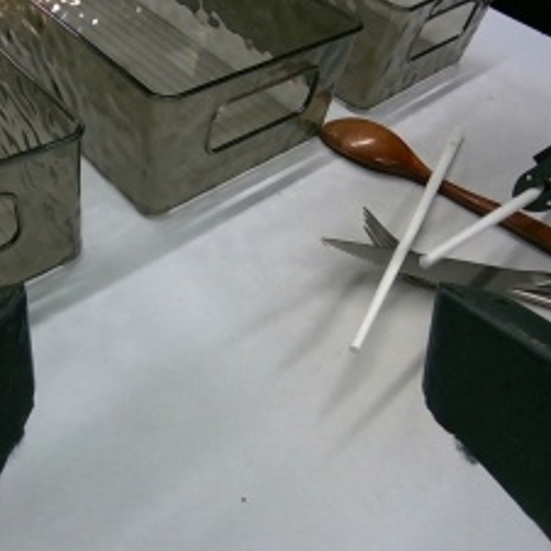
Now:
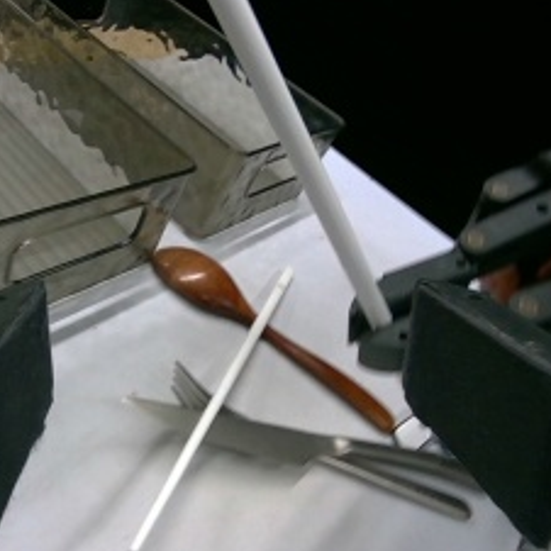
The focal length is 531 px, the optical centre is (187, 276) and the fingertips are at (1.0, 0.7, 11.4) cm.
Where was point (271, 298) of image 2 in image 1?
[445, 156]
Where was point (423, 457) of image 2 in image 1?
out of view
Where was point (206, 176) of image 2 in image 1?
[365, 45]
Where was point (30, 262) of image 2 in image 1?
[220, 132]
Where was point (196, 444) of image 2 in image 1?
[392, 277]
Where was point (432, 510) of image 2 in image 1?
out of view
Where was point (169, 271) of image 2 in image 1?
[340, 140]
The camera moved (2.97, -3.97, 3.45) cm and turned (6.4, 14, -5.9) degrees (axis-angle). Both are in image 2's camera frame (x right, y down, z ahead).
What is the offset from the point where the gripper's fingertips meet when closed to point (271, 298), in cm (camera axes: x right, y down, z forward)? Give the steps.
Same point in image 1: (445, 156)
Lens distortion: small
Without the rotation = (445, 156) rotated by (-6.4, -14, 5.9) degrees = (303, 242)
Parallax in y = 242 - 298 = -56 px
Pixels from centre = 242 - 276 = -34 px
Depth = (focal length * move down - pixels from centre * move ahead) / parallax = (531 * (-3.97) - (-34) * 3.45) / (-56) = (-2108.07 - (-117.3)) / (-56) = -1990.77 / (-56) = 35.5 cm
Right of the camera = (x - centre x) * depth / focal length = (271 - 187) * 35.5 / 531 = 5.6 cm
Down from the camera = (y - centre y) * depth / focal length = (298 - 276) * 35.5 / 531 = 1.5 cm
Offset = (right, down, depth) - fingertips = (5.6, 1.5, 35.5) - (1.0, 0.7, 11.4) = (4.6, 0.8, 24.1) cm
Would the fingertips close on that exact spot? no
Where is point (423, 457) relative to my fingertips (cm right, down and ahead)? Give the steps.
Same point in image 1: out of view, so can't triangulate
Estimated depth ~ 30.0 cm
Right of the camera = (x - centre x) * depth / focal length = (423 - 187) * 30.0 / 531 = 13.3 cm
Down from the camera = (y - centre y) * depth / focal length = (457 - 276) * 30.0 / 531 = 10.2 cm
Offset = (right, down, depth) - fingertips = (13.3, 10.2, 30.0) - (1.0, 0.7, 11.4) = (12.3, 9.5, 18.6) cm
Would the fingertips close on that exact spot? no
